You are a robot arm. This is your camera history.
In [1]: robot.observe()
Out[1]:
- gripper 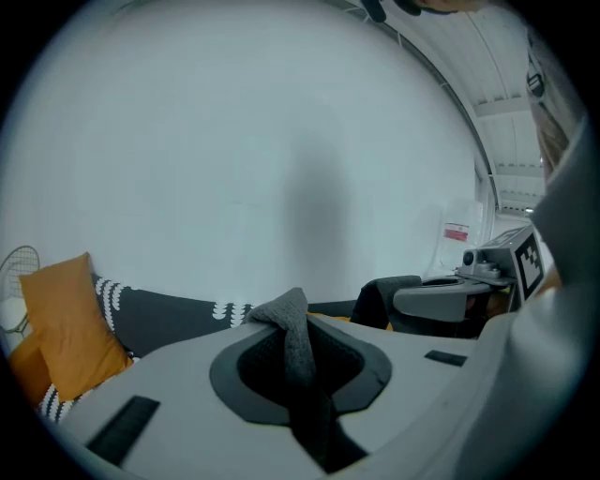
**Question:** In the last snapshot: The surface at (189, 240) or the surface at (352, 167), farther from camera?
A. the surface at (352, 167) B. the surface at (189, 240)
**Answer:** A.

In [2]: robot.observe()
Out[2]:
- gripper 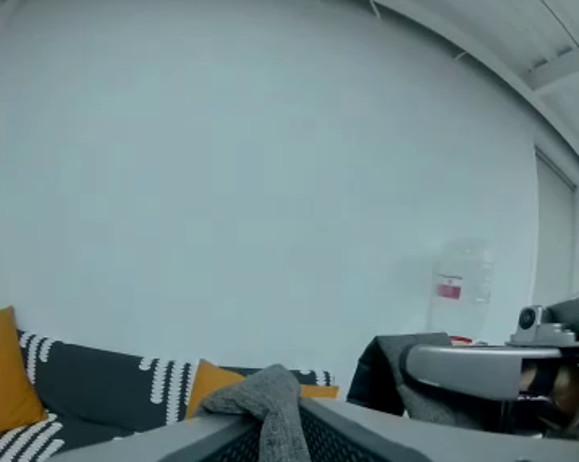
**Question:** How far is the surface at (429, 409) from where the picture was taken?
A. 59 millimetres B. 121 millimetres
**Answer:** B.

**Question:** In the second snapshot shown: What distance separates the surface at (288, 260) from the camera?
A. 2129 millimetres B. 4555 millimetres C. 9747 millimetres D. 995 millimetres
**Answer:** D.

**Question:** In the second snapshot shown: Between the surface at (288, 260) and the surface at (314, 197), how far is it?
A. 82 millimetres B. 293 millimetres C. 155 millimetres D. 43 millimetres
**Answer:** B.

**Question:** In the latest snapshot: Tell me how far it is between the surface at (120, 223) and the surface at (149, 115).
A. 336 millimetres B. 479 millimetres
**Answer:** B.

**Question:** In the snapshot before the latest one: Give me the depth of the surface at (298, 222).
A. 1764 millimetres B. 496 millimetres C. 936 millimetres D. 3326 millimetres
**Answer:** B.

